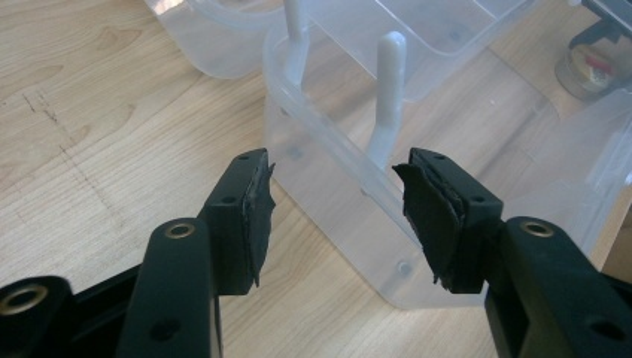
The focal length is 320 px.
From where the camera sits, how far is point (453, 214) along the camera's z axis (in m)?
0.082

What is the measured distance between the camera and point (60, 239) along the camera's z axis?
0.197 m

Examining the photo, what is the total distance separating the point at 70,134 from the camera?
22.4 cm

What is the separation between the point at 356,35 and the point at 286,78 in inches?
1.61

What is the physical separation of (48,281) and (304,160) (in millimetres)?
193

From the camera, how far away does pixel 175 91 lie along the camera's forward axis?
0.256 metres

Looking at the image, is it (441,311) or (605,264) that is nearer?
(441,311)

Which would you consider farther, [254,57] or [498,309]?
[254,57]

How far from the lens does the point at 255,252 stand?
85 mm

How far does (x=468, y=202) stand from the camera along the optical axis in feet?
0.255

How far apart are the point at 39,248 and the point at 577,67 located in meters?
0.564

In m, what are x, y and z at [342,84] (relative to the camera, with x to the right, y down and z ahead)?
(0.024, -0.087, 0.297)

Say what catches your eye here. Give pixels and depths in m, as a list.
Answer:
- storage box (351, 194): 0.250 m
- candy tin (588, 70): 0.403 m

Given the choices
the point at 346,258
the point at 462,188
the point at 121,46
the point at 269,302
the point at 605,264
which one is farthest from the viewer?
the point at 605,264

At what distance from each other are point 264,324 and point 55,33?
0.273m

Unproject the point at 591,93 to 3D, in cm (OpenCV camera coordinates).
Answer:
(32.9, -10.3, 38.4)

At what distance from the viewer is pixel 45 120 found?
224 millimetres

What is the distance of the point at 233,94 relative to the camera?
267 mm
